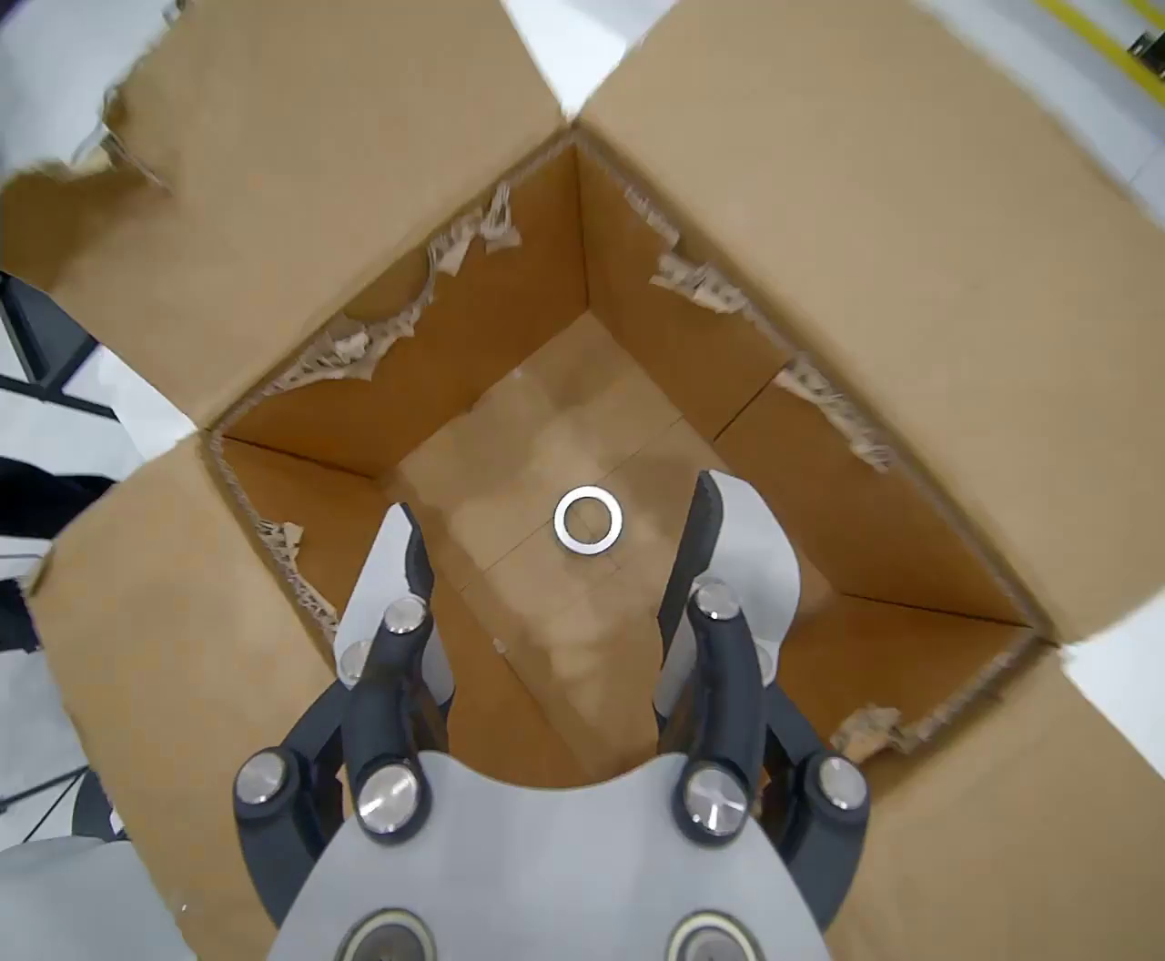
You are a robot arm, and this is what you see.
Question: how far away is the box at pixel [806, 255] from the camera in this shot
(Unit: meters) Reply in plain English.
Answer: The box at pixel [806, 255] has a depth from the camera of 0.180 m.

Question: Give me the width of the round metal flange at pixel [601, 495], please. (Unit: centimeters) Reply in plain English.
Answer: To fit around the round metal flange at pixel [601, 495], the fingers should spread 5.1 cm.

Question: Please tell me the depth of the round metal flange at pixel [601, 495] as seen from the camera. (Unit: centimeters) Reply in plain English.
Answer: Seen from the camera, the round metal flange at pixel [601, 495] lies at a depth of 33.8 cm.

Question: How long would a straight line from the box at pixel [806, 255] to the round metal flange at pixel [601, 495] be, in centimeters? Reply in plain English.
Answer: The actual distance between the box at pixel [806, 255] and the round metal flange at pixel [601, 495] is close to 20.6 cm.

